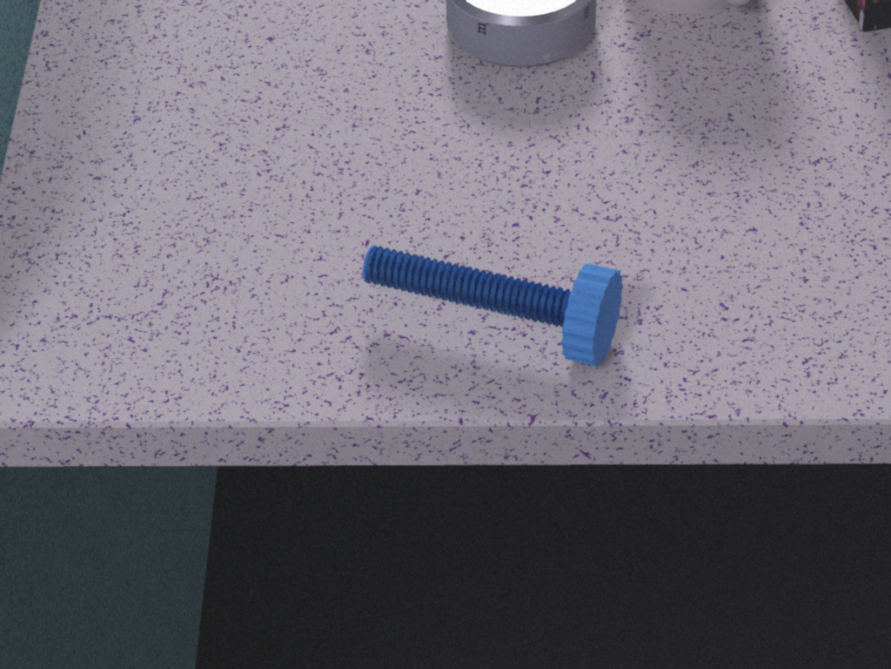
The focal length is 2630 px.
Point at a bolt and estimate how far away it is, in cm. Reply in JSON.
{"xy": [513, 297], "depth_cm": 128.5}
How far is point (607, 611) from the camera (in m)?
2.306
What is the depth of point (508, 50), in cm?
146.2
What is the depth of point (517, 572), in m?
2.343
